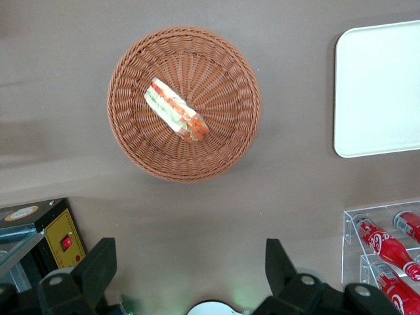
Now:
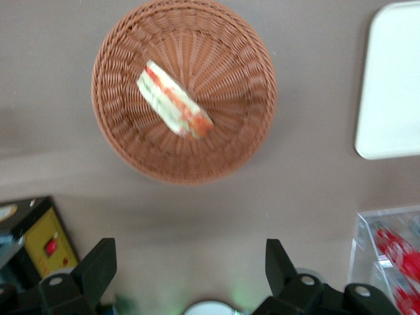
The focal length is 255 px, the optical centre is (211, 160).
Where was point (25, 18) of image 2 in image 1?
[56, 47]
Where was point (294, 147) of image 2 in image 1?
[280, 150]
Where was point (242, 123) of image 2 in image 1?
[233, 128]
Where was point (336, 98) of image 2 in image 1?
[313, 105]
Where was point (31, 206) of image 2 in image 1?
[50, 205]
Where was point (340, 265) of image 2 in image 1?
[332, 262]
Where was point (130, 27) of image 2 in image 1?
[139, 51]
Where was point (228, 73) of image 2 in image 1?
[220, 86]
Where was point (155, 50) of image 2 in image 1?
[159, 69]
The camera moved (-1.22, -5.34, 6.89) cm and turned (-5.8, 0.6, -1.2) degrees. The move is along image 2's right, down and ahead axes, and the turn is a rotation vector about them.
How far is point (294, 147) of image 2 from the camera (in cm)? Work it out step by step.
In image 1: (280, 150)
Lens distortion: small
Without the rotation = (280, 150) rotated by (5.8, -0.6, 1.2) degrees = (278, 125)
Shift in y = 125 − 147 = -22 px
Pixels from centre = 125 − 160 = -35 px
Depth = (focal length × move down − pixels from centre × move ahead) / shift = (255 × (-5.34) − (-35) × 6.89) / (-22) = (-1361.7 − (-241.15)) / (-22) = -1120.55 / (-22) = 50.9 cm
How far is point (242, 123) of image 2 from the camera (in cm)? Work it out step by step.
In image 1: (233, 128)
Lens distortion: small
Without the rotation = (233, 128) rotated by (5.8, -0.6, 1.2) degrees = (232, 102)
Shift in y = 102 − 123 = -21 px
Pixels from centre = 102 − 160 = -58 px
Depth = (focal length × move down − pixels from centre × move ahead) / shift = (255 × (-5.34) − (-58) × 6.89) / (-21) = (-1361.7 − (-399.62)) / (-21) = -962.08 / (-21) = 45.8 cm
